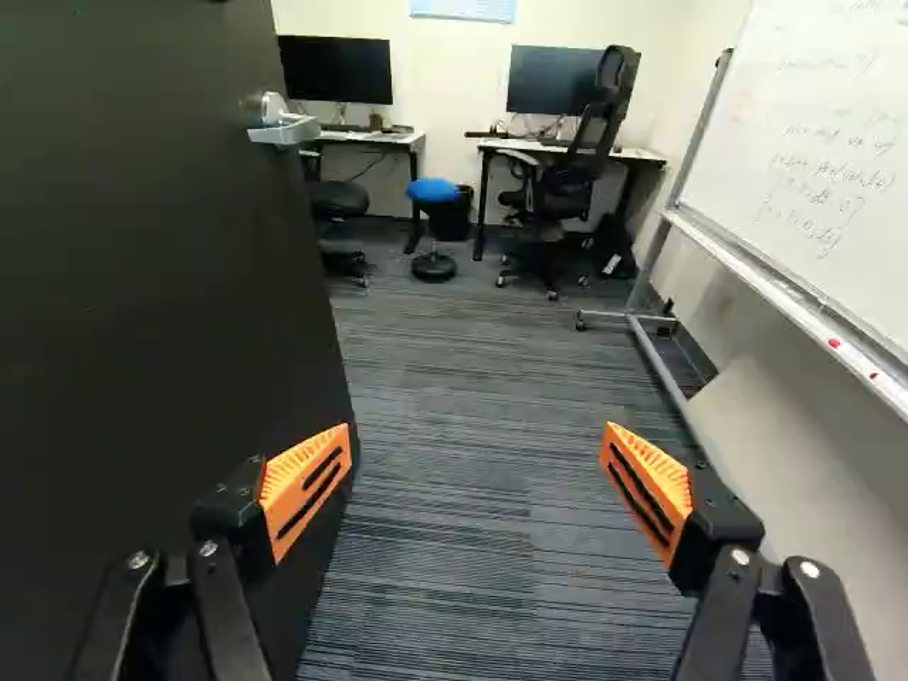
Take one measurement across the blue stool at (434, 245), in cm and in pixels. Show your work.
True span ≈ 61.3 cm
Opposite edges: (432, 281), (440, 179)
Span in the image = √((440 - 432)² + (281 - 179)²) = 102 px
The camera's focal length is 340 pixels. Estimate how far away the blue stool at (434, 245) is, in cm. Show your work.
Depth = focal length × true span / span in the image = 340 × 61.3 / 102 = 204.3 cm
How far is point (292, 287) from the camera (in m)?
0.592
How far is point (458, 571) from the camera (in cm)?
93.7
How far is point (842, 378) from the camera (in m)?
0.871
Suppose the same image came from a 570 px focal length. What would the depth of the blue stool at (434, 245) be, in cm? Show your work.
Depth = focal length × true span / span in the image = 570 × 61.3 / 102 = 342.6 cm
